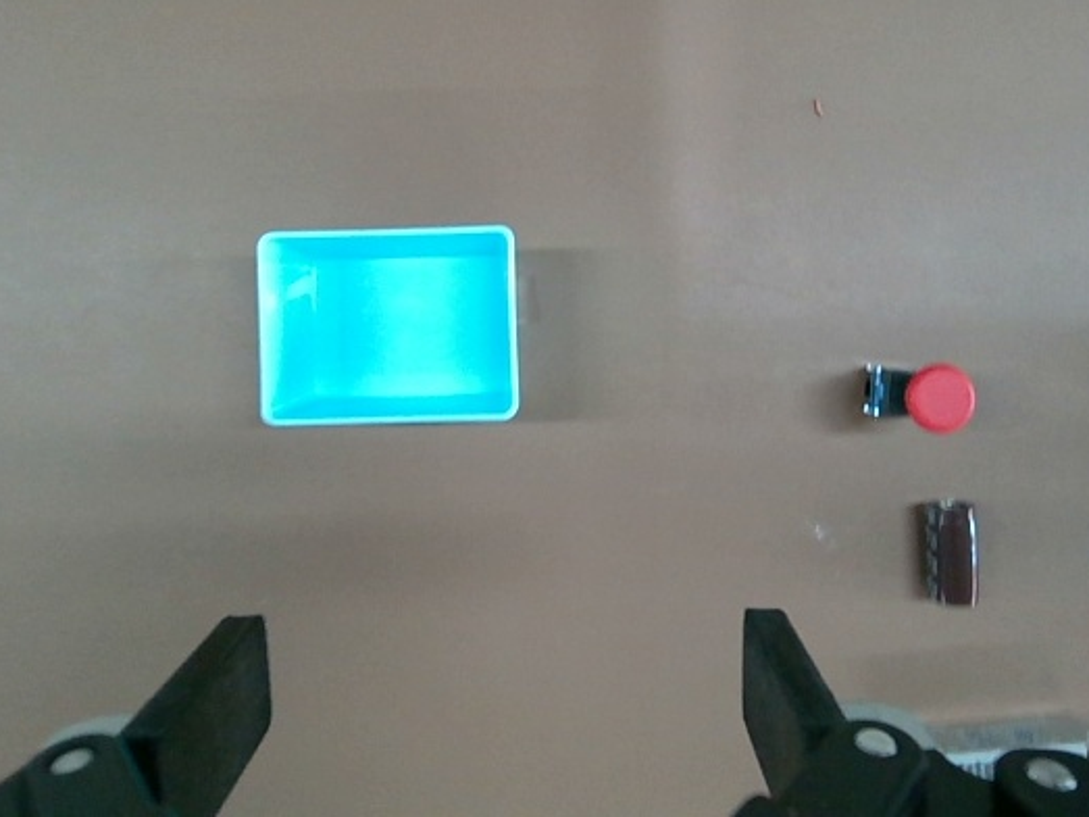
the red button measured width (inches): 1.5
depth to the red button (inches): 17.5
